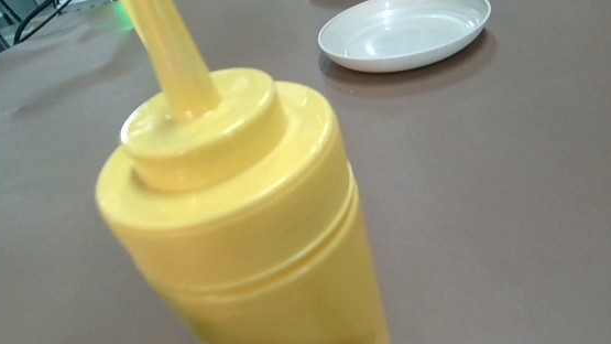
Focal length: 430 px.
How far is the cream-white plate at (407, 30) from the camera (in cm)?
48.0
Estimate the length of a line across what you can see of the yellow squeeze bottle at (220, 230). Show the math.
Physical span ≈ 5.8 cm
Edge pixels: (153, 286), (339, 133)
Span in pixels = √((339 - 153)² + (286 - 133)²) = 241 px
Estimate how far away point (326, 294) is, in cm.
11.0
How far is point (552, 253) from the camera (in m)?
0.254
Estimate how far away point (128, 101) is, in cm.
56.7
